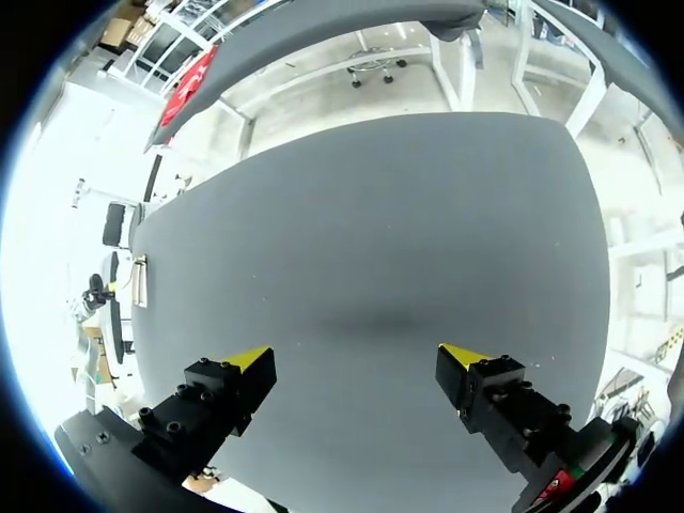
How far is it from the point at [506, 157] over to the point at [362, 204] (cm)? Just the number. 18
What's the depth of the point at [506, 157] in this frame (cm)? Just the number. 20
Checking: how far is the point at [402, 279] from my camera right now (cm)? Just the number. 22
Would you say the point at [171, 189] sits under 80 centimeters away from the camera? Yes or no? no
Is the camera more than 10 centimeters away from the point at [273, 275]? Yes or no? yes
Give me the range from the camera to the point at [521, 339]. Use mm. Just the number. 176
